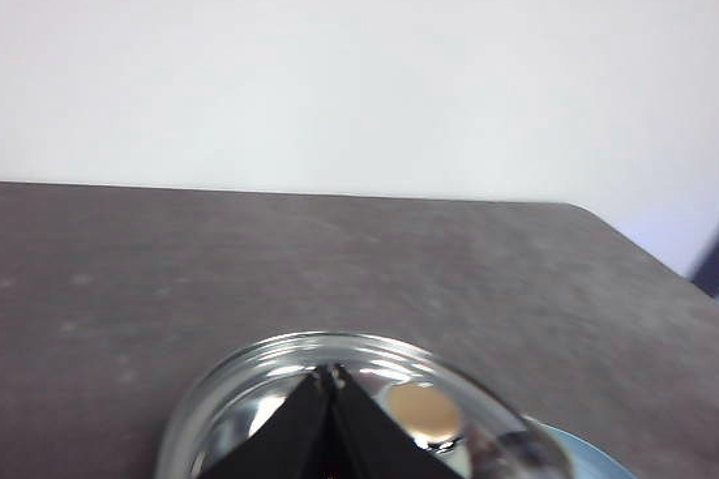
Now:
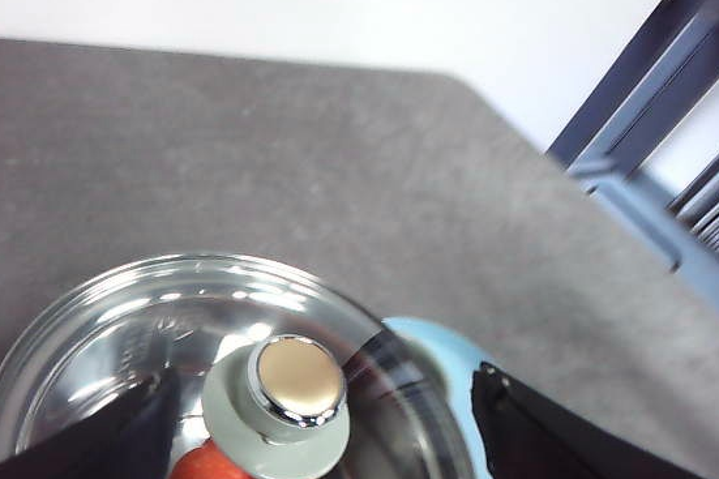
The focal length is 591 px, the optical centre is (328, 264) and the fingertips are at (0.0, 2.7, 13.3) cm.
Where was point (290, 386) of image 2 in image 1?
[417, 422]
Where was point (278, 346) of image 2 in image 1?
[403, 387]
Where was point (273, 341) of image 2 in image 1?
[398, 383]
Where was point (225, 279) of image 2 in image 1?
[357, 357]
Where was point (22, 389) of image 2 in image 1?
[198, 420]
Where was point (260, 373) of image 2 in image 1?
[391, 408]
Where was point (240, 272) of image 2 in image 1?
[369, 350]
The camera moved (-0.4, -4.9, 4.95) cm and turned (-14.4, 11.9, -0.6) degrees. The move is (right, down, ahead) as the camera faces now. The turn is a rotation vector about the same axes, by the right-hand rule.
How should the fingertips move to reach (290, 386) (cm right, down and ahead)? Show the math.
In image 1: (417, 422)
Lens distortion: small
With the camera's turn undone = (417, 422) rotated by (14.4, -11.9, 0.6) degrees = (291, 269)
Disparity in y = 269 − 386 = -117 px
Pixels from centre = 269 − 264 = 5 px
Depth = (focal length × move down − pixels from centre × move ahead) ÷ disparity = (591 × (-4.9) − 5 × 4.95) ÷ (-117) = (-2895.9 − 24.75) ÷ (-117) = -2920.65 ÷ (-117) = 25.0 cm
Right of the camera = (x − centre x) × depth ÷ focal length = (290 − 328) × 25.0 ÷ 591 = -1.6 cm
Down from the camera = (y − centre y) × depth ÷ focal length = (386 − 264) × 25.0 ÷ 591 = 5.2 cm
From the fingertips = (right, down, depth) − fingertips = (-1.6, 5.2, 25.0) − (0.0, 2.7, 13.3) = (-1.6, 2.5, 11.7) cm
Is that point where the fingertips would close? no
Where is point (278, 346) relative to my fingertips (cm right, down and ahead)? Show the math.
In image 1: (403, 387)
Lens distortion: small
With the camera's turn undone = (403, 387) rotated by (14.4, -11.9, 0.6) degrees = (278, 236)
Disparity in y = 236 − 346 = -110 px
Pixels from centre = 236 − 264 = -28 px
Depth = (focal length × move down − pixels from centre × move ahead) ÷ disparity = (591 × (-4.9) − (-28) × 4.95) ÷ (-110) = (-2895.9 − (-138.6)) ÷ (-110) = -2757.3 ÷ (-110) = 25.1 cm
Right of the camera = (x − centre x) × depth ÷ focal length = (278 − 328) × 25.1 ÷ 591 = -2.1 cm
Down from the camera = (y − centre y) × depth ÷ focal length = (346 − 264) × 25.1 ÷ 591 = 3.5 cm
From the fingertips = (right, down, depth) − fingertips = (-2.1, 3.5, 25.1) − (0.0, 2.7, 13.3) = (-2.1, 0.8, 11.8) cm
Is that point where the fingertips would close? no
